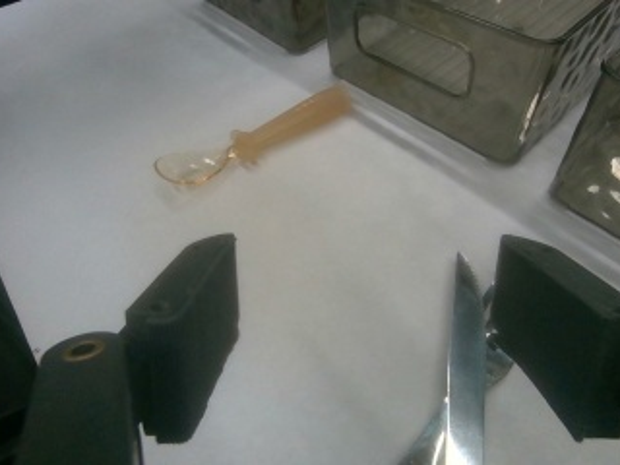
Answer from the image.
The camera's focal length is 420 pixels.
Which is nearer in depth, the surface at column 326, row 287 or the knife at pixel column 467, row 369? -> the knife at pixel column 467, row 369
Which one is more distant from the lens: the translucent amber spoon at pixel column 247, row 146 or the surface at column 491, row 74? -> the translucent amber spoon at pixel column 247, row 146
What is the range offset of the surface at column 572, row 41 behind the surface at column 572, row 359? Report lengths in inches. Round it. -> 4 inches
